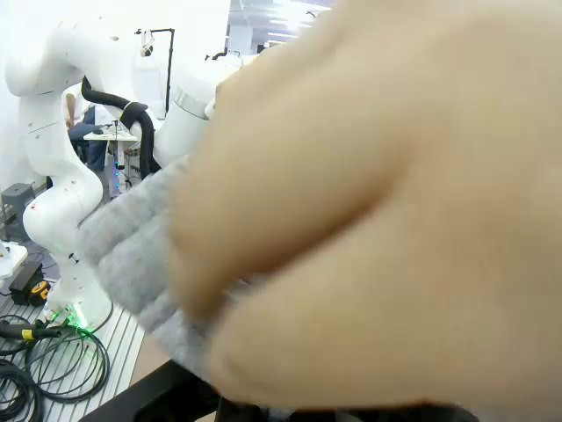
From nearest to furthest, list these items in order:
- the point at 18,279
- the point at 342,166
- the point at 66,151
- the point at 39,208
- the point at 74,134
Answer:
the point at 342,166, the point at 39,208, the point at 66,151, the point at 18,279, the point at 74,134

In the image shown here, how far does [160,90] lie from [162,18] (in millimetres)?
1546

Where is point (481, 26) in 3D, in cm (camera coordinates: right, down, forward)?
(5.3, -5.1, 6.1)

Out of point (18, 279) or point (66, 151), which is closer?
point (66, 151)

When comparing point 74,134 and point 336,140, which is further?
point 74,134

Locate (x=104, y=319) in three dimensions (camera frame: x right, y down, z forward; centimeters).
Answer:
(-48.3, 27.1, 75.2)

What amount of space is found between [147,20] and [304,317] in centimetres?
390.0

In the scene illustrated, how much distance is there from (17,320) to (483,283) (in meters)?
1.030

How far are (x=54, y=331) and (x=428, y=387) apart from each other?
825 millimetres

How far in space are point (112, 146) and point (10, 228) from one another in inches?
47.86

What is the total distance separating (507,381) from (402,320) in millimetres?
41

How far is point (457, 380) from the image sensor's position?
0.063 m

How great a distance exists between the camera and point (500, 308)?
61mm

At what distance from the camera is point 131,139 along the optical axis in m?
2.063

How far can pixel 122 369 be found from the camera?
25.22 inches

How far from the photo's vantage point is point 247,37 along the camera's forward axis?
6323 millimetres

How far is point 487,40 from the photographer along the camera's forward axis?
0.061 metres

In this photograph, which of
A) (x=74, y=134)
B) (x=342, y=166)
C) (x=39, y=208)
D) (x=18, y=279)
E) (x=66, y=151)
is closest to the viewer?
(x=342, y=166)

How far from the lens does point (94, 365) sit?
625mm

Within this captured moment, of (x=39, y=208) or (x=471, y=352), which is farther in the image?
(x=39, y=208)

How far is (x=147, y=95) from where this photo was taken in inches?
86.80

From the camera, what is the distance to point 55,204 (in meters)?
0.552

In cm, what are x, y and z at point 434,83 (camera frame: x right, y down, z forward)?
(3.2, -2.8, 5.6)
